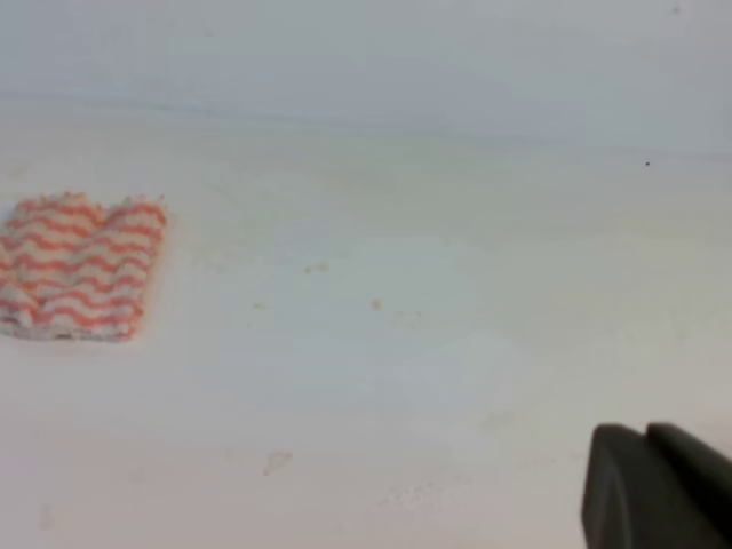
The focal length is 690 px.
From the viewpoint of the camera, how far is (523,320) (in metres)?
0.412

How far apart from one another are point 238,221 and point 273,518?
219mm

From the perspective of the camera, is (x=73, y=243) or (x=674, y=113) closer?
(x=73, y=243)

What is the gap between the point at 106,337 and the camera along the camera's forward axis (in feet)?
1.207

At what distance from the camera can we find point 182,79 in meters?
0.549

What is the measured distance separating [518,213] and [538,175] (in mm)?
60

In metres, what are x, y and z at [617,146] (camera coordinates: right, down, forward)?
(0.222, -0.124, 0.589)

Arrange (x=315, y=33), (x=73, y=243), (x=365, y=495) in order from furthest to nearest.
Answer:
(x=315, y=33) > (x=73, y=243) > (x=365, y=495)

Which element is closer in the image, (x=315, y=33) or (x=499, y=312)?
(x=499, y=312)

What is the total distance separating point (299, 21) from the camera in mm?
523

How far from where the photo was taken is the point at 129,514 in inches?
11.60

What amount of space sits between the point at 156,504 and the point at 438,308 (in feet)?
0.639

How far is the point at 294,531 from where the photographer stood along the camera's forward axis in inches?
11.59

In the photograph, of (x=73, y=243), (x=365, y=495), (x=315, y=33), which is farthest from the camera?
(x=315, y=33)

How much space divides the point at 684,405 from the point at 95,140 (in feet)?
1.401

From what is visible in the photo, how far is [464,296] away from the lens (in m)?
0.423

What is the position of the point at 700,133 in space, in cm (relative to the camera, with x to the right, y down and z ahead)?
(28.9, -13.5, 58.5)

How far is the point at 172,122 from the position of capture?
21.46 inches

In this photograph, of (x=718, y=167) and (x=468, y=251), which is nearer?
(x=468, y=251)

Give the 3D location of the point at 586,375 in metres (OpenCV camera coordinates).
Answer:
(0.127, 0.044, 0.381)

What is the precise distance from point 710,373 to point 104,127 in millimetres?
445

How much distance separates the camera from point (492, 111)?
0.568 metres

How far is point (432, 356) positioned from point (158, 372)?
0.145 meters
